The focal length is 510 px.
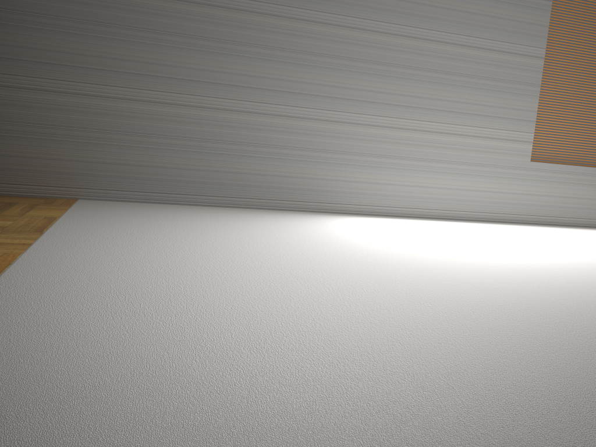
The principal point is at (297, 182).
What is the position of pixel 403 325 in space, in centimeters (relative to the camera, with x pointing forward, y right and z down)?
(205, 42, 57)

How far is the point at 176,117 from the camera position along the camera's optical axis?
4.42 m

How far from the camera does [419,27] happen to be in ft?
16.1

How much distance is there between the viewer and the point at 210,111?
4492mm

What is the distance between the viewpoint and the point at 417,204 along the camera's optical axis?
16.8ft

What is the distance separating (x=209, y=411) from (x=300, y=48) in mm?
3795

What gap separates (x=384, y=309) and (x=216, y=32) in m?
3.07

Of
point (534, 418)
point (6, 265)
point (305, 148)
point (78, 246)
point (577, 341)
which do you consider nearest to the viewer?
point (534, 418)

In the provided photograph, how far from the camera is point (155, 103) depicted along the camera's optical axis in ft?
14.3

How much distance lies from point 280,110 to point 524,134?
8.54 ft

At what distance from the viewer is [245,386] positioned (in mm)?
1439

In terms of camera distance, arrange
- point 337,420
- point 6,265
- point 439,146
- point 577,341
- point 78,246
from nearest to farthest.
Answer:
point 337,420, point 577,341, point 6,265, point 78,246, point 439,146

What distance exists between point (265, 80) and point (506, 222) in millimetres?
2937

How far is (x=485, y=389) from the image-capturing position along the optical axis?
1562 millimetres

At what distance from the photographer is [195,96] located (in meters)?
4.45

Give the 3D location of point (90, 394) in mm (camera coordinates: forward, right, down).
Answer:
(1317, -531, 544)

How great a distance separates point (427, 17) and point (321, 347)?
13.1ft

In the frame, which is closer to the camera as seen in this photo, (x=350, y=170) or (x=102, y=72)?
(x=102, y=72)

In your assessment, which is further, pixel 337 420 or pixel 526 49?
pixel 526 49

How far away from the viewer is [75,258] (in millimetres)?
2549

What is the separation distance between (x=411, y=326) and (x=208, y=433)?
3.50 feet

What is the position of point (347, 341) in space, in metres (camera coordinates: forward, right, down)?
(1.82, 0.17, 0.57)

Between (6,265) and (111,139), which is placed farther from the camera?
(111,139)
